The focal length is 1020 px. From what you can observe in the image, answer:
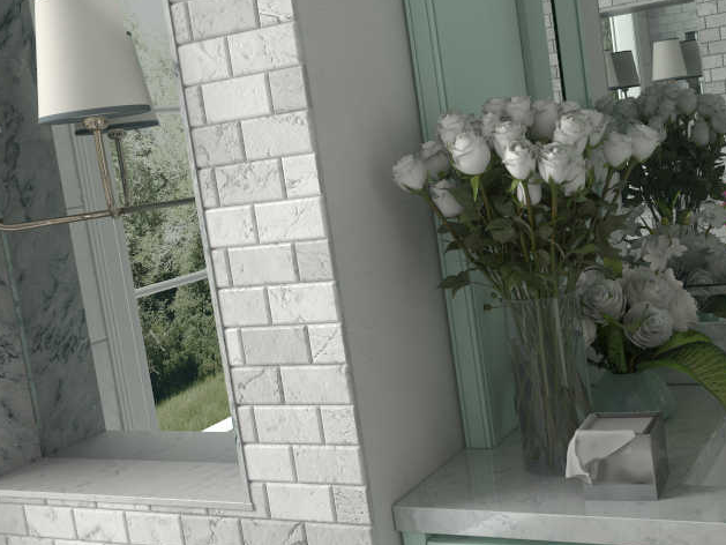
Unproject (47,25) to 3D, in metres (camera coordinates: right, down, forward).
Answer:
(-0.50, -0.39, 1.66)

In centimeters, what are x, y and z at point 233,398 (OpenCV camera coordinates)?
(-22, 21, 174)

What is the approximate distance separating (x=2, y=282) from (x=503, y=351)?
1.07 metres

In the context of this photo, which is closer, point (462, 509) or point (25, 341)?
point (462, 509)

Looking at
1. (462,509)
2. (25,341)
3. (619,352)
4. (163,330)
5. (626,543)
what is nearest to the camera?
(626,543)

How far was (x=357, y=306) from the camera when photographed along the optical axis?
165cm

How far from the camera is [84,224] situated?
209cm

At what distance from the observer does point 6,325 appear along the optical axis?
221 centimetres

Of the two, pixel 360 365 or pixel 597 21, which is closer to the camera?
pixel 360 365

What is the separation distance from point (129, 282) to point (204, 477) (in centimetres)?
42

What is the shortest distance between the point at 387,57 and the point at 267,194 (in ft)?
1.17

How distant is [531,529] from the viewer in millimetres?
1583

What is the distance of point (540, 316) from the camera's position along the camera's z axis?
1678 mm

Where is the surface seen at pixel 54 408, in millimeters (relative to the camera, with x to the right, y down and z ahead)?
(-658, 290, 2235)

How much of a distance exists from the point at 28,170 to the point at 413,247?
2.81 ft

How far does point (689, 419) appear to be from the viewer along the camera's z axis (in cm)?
191

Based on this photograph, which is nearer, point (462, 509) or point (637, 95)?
point (462, 509)

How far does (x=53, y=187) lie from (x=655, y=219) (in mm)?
1245

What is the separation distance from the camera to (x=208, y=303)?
77.6 inches

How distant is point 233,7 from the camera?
1599 millimetres

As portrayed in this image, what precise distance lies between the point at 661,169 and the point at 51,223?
4.03ft

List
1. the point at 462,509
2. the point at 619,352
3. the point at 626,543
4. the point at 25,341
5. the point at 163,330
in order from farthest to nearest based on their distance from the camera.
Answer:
the point at 25,341
the point at 163,330
the point at 619,352
the point at 462,509
the point at 626,543

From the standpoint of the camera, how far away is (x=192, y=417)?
2.04 m
